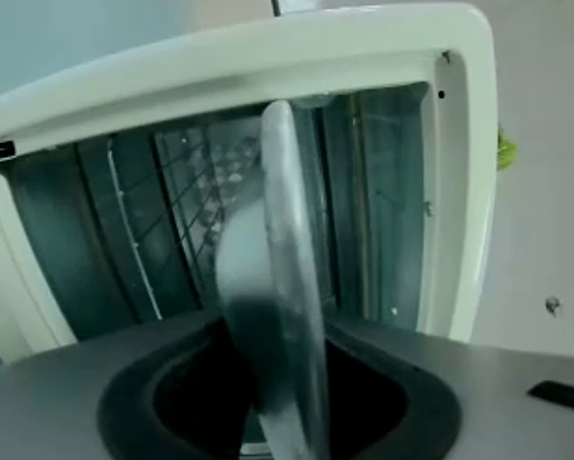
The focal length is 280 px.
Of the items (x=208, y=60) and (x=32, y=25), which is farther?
(x=32, y=25)

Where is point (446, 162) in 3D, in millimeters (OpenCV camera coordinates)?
(66, -26, 106)

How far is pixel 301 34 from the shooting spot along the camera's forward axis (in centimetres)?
7.7

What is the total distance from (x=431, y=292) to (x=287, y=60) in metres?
0.127

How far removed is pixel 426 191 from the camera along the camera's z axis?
0.120 metres

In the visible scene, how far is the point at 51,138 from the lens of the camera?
0.093 meters

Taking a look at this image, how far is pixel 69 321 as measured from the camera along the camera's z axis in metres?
0.162

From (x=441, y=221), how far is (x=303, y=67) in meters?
0.088

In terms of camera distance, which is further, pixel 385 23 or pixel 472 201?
pixel 472 201

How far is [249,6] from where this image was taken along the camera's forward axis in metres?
0.626

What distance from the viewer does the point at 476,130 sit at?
3.72 inches

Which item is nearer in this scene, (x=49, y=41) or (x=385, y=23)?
(x=385, y=23)

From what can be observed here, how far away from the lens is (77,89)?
79 mm

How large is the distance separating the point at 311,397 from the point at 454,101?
0.115 metres

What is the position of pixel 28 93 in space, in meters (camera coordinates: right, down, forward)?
(-0.104, -0.050, 0.078)

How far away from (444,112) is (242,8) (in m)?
0.803

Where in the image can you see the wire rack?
[199,171]

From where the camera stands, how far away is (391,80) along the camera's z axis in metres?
0.092
